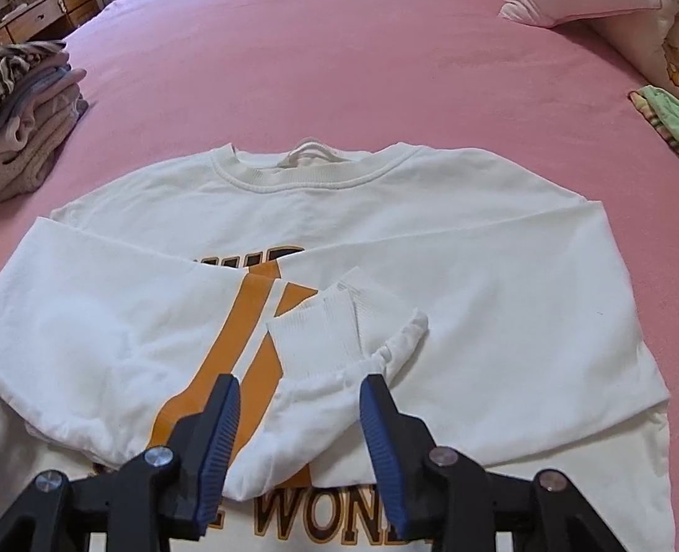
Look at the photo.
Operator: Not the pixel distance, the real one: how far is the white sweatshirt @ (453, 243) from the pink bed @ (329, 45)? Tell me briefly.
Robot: About 38.6 centimeters, straight-line.
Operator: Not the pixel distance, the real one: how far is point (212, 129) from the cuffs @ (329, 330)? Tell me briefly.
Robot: About 27.4 centimeters, straight-line.
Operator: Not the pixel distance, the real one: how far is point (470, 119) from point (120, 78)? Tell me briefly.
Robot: About 54.6 centimeters, straight-line.
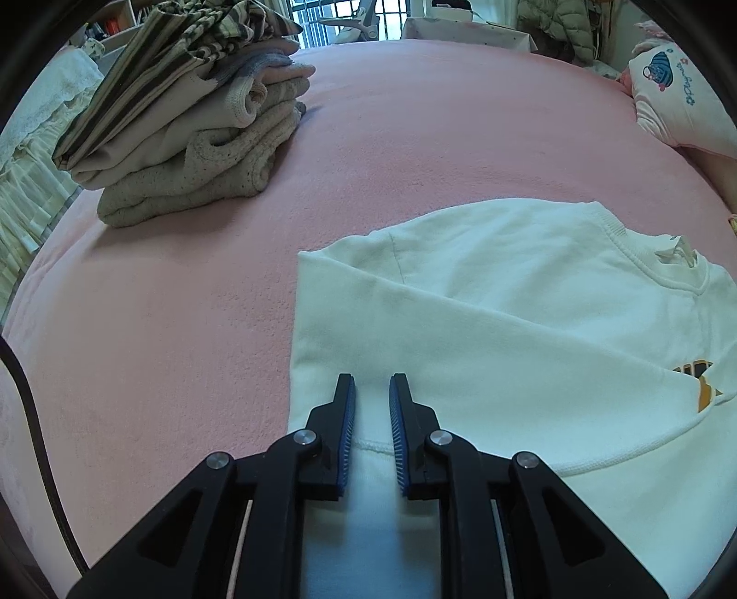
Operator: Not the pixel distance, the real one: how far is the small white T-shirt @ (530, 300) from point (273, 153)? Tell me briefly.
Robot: About 24.7 centimeters, straight-line.
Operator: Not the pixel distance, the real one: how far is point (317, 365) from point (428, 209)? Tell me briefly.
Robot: About 11.8 centimeters, straight-line.
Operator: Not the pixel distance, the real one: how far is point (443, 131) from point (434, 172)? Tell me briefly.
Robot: About 8.2 centimeters, straight-line.
